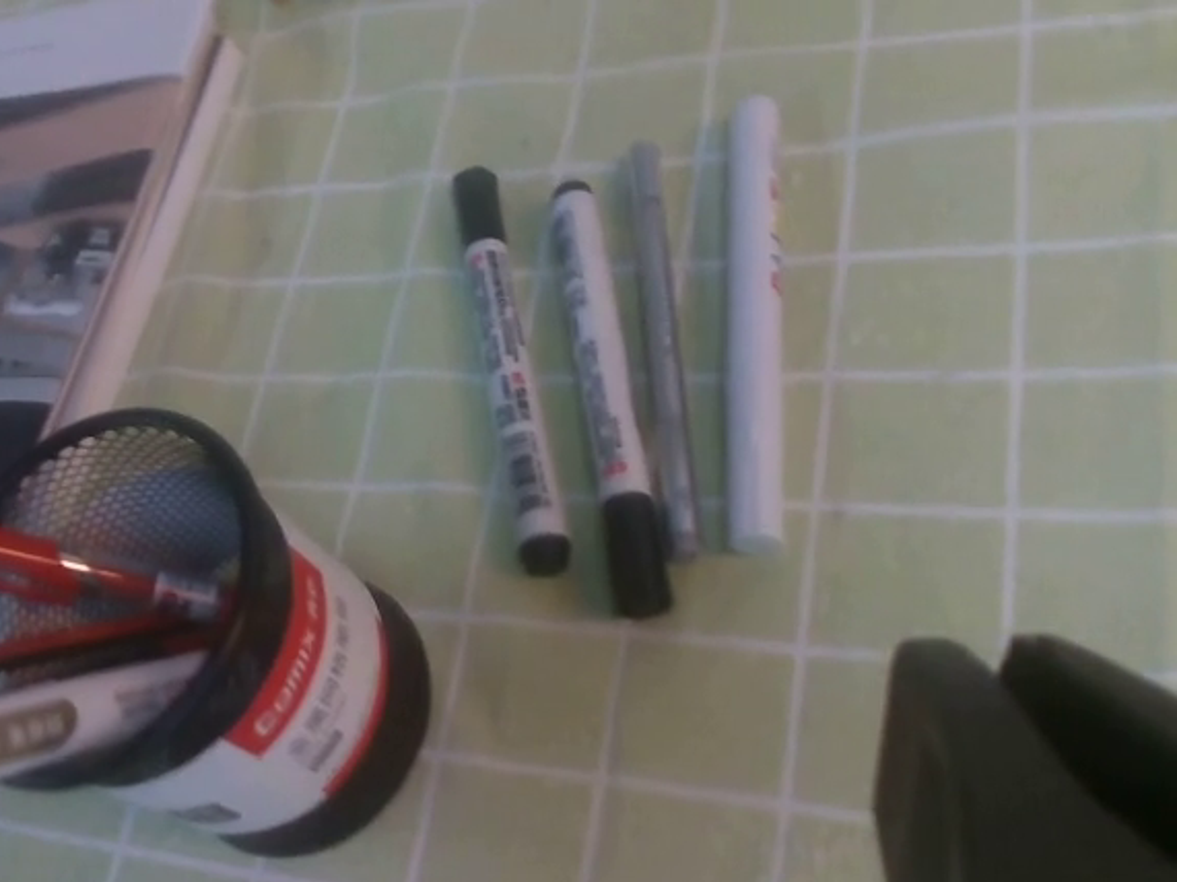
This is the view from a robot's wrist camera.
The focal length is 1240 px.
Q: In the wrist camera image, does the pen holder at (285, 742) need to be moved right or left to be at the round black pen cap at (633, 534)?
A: Right
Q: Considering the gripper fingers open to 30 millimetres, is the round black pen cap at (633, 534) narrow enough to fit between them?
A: Yes
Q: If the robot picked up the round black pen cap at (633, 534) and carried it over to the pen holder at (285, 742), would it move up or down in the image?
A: Down
